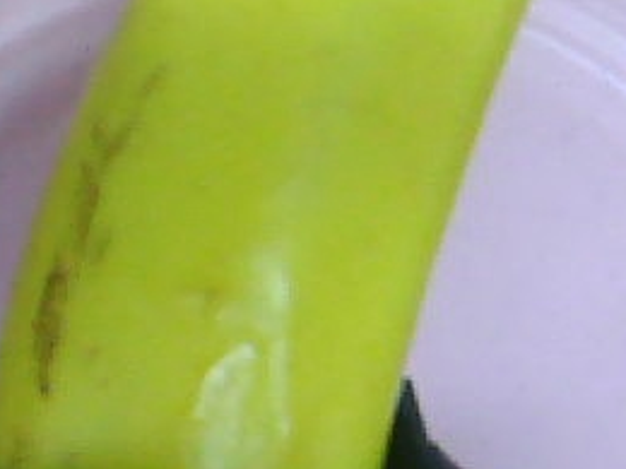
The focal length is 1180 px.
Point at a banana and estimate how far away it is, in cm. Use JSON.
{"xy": [220, 287], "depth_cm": 10.3}
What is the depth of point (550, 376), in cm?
16.2
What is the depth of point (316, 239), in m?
0.105
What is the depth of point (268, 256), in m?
0.104
